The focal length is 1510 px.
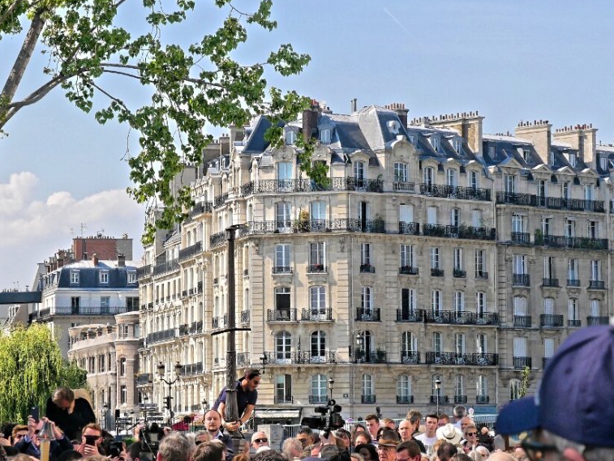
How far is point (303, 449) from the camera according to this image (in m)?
15.5

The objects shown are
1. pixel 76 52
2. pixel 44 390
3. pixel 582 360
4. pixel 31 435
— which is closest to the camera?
pixel 582 360

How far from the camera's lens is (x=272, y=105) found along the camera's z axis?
18726mm

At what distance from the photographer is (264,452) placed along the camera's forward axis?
10111 millimetres

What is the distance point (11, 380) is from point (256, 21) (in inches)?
2416

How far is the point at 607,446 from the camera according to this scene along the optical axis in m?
2.57

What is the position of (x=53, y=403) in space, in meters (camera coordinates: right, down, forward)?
(-2.59, 1.76, 15.35)

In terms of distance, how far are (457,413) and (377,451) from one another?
18.1 meters

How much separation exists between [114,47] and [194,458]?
927cm

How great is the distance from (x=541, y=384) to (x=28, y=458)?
21.0 feet

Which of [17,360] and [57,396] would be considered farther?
[17,360]

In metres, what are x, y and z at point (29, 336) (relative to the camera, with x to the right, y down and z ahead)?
(-14.64, 5.60, 79.38)

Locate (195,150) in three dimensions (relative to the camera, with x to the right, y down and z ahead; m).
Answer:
(-1.39, -1.01, 18.94)

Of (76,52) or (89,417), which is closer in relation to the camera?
(89,417)

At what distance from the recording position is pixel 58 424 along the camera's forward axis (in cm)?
1557

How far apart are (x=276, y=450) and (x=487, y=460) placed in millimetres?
2021

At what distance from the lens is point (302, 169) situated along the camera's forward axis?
1924 centimetres

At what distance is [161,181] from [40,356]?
61.7m

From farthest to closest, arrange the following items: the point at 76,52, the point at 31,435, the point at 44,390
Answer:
1. the point at 44,390
2. the point at 76,52
3. the point at 31,435

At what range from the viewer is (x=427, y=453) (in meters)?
18.9

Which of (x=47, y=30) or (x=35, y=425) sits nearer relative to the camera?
(x=35, y=425)

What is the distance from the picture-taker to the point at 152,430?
18.1m

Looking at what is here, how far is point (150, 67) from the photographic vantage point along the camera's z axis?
18.4 m
